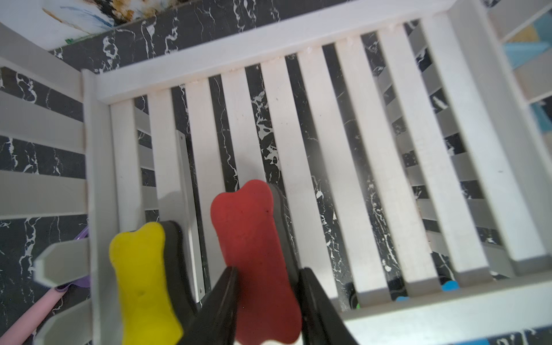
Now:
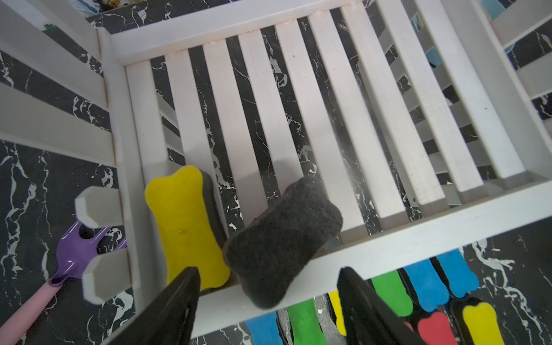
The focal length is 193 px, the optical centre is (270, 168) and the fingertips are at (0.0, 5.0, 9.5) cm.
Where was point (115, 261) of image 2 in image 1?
[74, 317]
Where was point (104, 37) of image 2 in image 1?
[87, 81]
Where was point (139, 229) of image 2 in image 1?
[104, 283]
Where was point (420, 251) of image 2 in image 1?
[399, 342]
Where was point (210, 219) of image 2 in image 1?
[169, 282]
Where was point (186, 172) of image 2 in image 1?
[149, 230]
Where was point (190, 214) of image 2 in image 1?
[149, 275]
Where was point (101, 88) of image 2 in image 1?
[79, 135]
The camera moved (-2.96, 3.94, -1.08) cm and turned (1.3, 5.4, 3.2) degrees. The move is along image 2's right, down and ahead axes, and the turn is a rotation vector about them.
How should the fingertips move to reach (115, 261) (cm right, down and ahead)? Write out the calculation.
Same point in image 1: (74, 317)
Lens distortion: small
Without the rotation = (74, 317) rotated by (-1.3, -5.4, -3.2) degrees = (39, 354)
Shift in y = 354 − 261 = 93 px
Pixels from centre = 354 − 168 = 186 px
Depth = (focal length × move down − pixels from centre × move ahead) ÷ shift = (193 × 3.94 − 186 × (-1.08)) ÷ 93 = (760.42 − (-200.88)) ÷ 93 = 961.3 ÷ 93 = 10.3 cm
Right of the camera ≈ -8.2 cm
Down from the camera ≈ 4.7 cm
From the fingertips = (right, down, depth) − fingertips = (-8.2, 4.7, 10.3) − (0.0, 5.0, 9.5) = (-8.2, -0.3, 0.8) cm
Between the fingers? no
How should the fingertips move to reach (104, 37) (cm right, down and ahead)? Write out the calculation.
Same point in image 1: (87, 81)
Lens distortion: small
Without the rotation = (87, 81) rotated by (-1.3, -5.4, -3.2) degrees = (46, 89)
Shift in x = 46 − 104 = -58 px
Pixels from centre = 46 − 270 = -224 px
Depth = (focal length × move right − pixels from centre × move ahead) ÷ shift = (193 × (-2.96) − (-224) × (-1.08)) ÷ (-58) = (-571.28 − 241.92) ÷ (-58) = -813.2 ÷ (-58) = 14.0 cm
Right of the camera ≈ -12.1 cm
Down from the camera ≈ -8.9 cm
From the fingertips = (right, down, depth) − fingertips = (-12.1, -8.9, 14.0) − (0.0, 5.0, 9.5) = (-12.1, -13.9, 4.5) cm
Between the fingers? no
